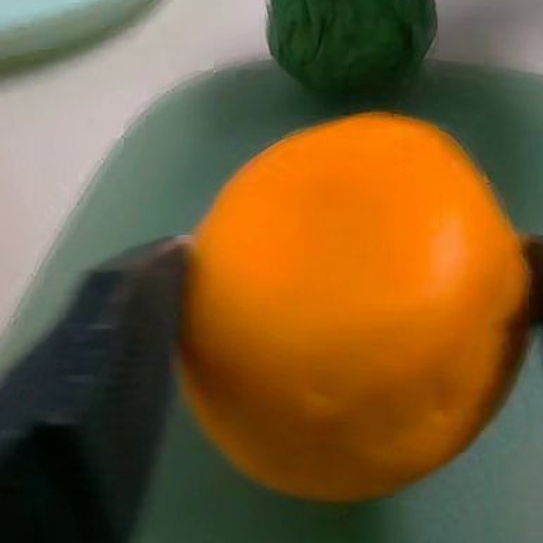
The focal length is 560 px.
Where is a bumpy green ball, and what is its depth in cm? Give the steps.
Position in the image: (352, 28)
Endpoints: (269, 17), (435, 17)
Span in the image = 435 - 269 = 166 px
Actual span ≈ 5.6 cm
Depth = focal length × actual span / span in the image = 560 × 5.6 / 166 = 18.9 cm
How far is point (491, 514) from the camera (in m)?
0.11
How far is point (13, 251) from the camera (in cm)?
17.1
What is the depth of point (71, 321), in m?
0.07
